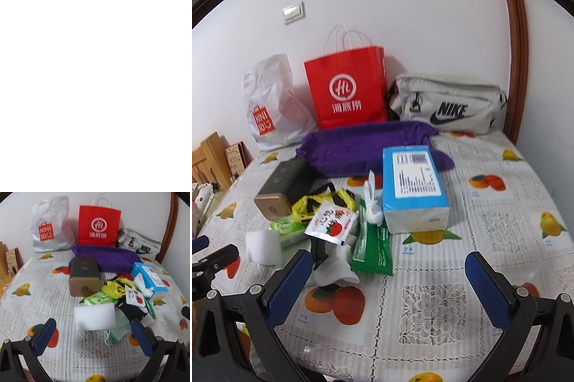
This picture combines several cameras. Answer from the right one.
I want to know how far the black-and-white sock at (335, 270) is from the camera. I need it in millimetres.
about 199 mm
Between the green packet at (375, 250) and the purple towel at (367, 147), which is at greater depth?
the purple towel
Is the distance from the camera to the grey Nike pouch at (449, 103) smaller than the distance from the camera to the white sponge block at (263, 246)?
no
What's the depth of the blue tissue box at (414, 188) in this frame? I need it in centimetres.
about 25.3 cm
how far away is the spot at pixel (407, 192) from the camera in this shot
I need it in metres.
about 0.248 m
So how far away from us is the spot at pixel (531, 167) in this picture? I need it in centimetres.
about 49.5 cm
